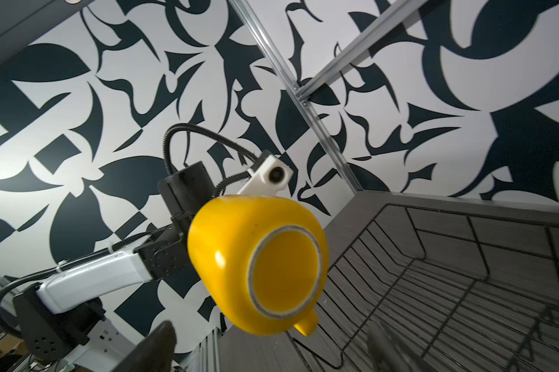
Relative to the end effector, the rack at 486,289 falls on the right.
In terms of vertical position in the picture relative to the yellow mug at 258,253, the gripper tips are further down.
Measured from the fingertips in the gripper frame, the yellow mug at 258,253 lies 0.006 metres to the left, 0.012 metres up and 0.033 metres forward.
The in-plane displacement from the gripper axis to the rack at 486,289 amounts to 0.351 metres to the right and 0.193 metres down.
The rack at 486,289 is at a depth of 0.363 metres.
